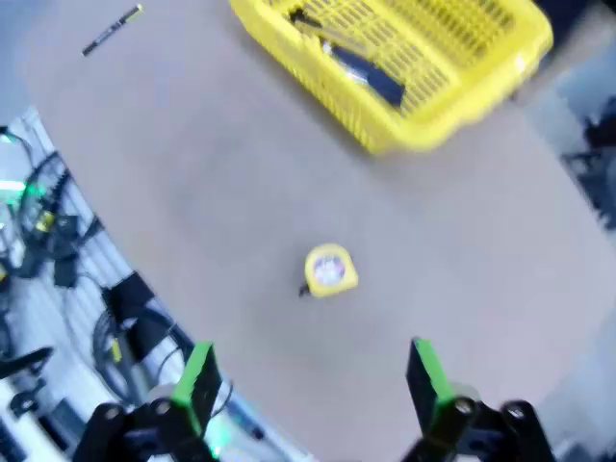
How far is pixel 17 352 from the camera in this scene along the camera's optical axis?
1.932ft

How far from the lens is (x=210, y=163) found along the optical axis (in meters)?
0.451

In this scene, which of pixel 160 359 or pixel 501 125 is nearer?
pixel 501 125

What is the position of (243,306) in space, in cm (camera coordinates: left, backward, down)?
(8.4, -44.4, 8.6)

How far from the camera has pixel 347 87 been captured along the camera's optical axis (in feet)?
0.852

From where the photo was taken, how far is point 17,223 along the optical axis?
1.826ft

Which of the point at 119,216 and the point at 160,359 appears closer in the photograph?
the point at 119,216

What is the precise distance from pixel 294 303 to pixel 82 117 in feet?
1.456

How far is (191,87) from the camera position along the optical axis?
1.492ft

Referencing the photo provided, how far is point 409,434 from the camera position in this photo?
0.435 meters

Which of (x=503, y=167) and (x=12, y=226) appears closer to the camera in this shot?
(x=503, y=167)

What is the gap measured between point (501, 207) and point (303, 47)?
35.1 cm

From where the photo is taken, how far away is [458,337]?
439 mm

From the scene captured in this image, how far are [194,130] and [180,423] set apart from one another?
438 millimetres

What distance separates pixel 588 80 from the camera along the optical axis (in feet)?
4.565

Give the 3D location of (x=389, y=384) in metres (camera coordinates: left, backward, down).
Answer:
(-0.109, -0.438, 0.195)

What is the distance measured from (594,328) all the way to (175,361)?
2.455ft

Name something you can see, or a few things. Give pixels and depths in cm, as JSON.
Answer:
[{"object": "round yellow tape measure", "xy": [329, 270], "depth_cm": 42.2}]
